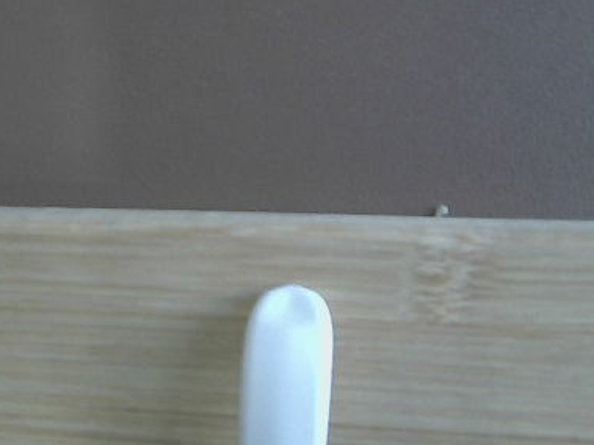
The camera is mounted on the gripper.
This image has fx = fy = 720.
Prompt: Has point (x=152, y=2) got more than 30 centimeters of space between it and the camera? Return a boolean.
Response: false

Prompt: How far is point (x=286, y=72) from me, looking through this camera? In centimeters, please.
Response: 16.3

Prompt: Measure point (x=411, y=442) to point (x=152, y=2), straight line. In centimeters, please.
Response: 11.2

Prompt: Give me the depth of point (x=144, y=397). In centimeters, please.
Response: 15.7

